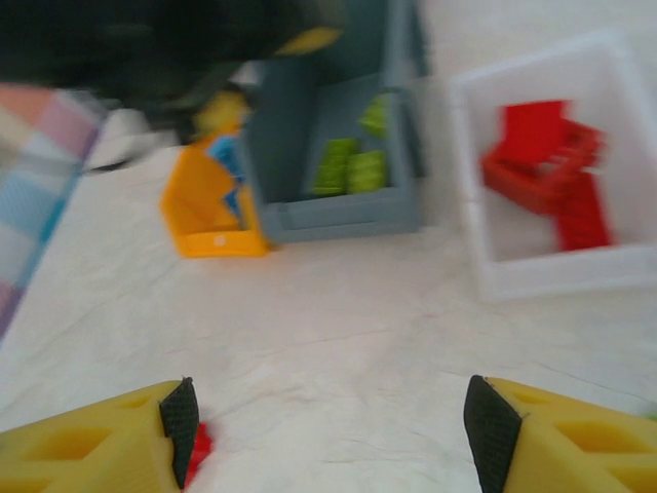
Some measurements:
**Camera-to-white bin at (534, 276) range?
Options: 12.6 cm | 27.7 cm**
27.7 cm

**Work out how far the surface at (300, 257) is from the camera's viewpoint.
Options: 88.3 cm | 42.1 cm | 9.6 cm | 20.1 cm**
42.1 cm

**Which is closer to where the photo was taken from, the surface at (49, 225) or the surface at (525, 96)?
Options: the surface at (525, 96) | the surface at (49, 225)**
the surface at (525, 96)

**Estimate the distance between the camera and the surface at (121, 81).
Options: 31.9 cm | 17.4 cm**
17.4 cm

**What's the straight distance from the surface at (525, 96) over to the white bin at (534, 276)?
Options: 9.9 cm | 15.6 cm**
15.6 cm

**How far back from the lens is the surface at (147, 441)?
Options: 11.6 cm | 6.9 cm**
6.9 cm

